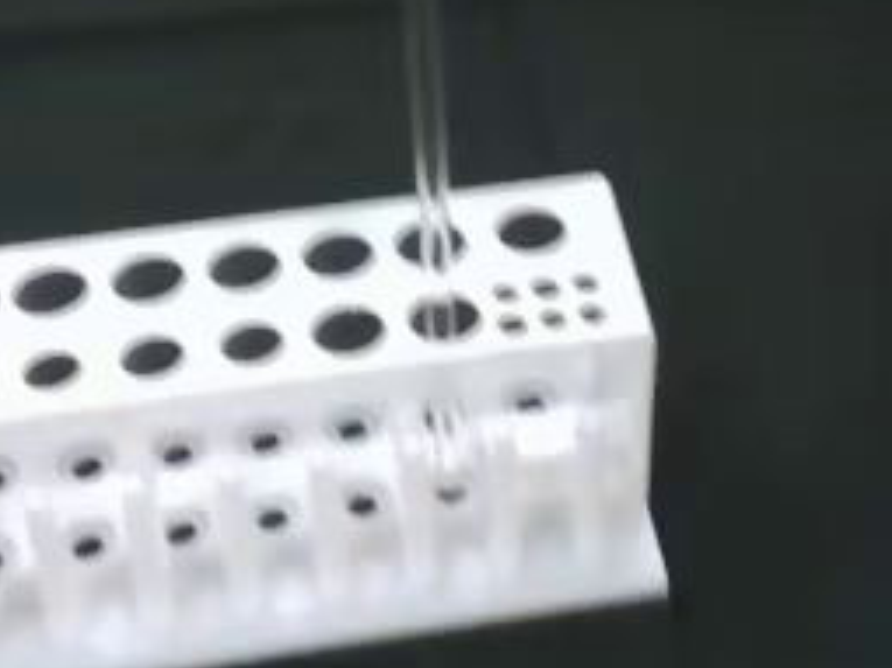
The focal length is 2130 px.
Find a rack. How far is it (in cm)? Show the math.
Pixel: (264, 431)
Edge pixels: (229, 219), (287, 653)
Size in pixels = sqrt((287 - 229)^2 + (653 - 219)^2) = 438 px
Real size: about 13.3 cm
Depth = focal length * real size / size in pixels = 2130 * 13.3 / 438 = 64.7 cm
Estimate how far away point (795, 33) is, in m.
0.88
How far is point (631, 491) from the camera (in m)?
0.67
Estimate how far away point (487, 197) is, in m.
0.67
